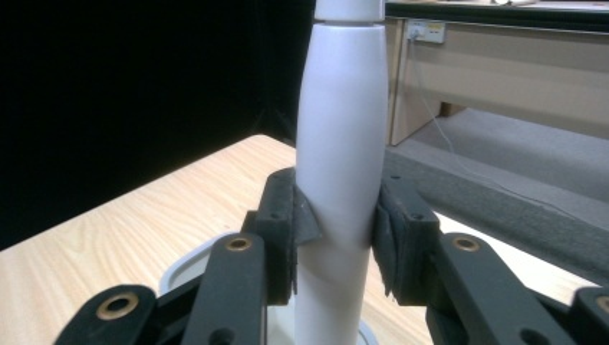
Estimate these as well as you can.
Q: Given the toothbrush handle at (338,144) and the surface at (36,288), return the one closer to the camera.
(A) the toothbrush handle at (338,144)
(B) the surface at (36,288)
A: A
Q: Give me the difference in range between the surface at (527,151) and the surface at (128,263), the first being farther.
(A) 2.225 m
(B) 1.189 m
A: B
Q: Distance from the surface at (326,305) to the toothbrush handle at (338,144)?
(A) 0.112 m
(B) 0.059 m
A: B
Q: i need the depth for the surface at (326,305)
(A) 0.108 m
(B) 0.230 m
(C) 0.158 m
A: A
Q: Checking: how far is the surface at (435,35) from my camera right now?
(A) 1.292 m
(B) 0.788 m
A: A
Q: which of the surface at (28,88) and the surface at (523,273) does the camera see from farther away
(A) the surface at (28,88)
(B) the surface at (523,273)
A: A
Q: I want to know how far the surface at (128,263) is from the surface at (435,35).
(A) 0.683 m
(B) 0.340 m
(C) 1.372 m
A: C
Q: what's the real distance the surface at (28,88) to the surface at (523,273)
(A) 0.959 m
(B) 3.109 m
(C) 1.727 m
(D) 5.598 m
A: A
